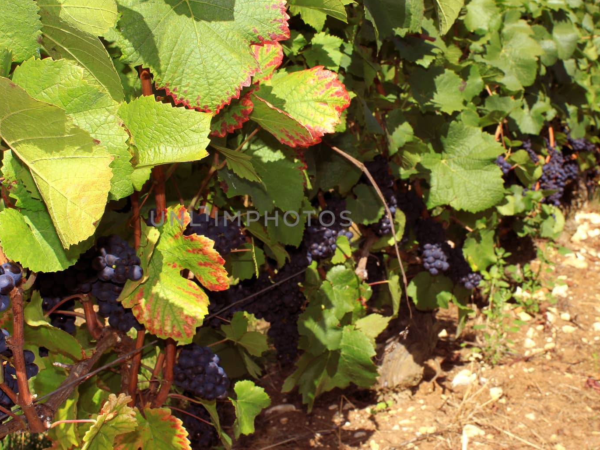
What distance separates the vine stem at (x=159, y=215) from the camera? Answer in centimeters. Number only.
Answer:
96.3
What distance separates the grape leaf at (x=64, y=161) from the camera? Answer in centimeters. Number only.
Answer:
73.6
What distance separates the green leaf with red spots at (x=168, y=283) from the camera? Answer in centimeters. Number only.
Answer:
92.7
What distance separates the ripe grape bunch at (x=95, y=282) from the camera? Answer in centimeters. Number only.
Answer:
93.4
What distance separates the reddish branch at (x=12, y=295) from the camera? Answer in centimeters. Number only.
Answer:
79.1
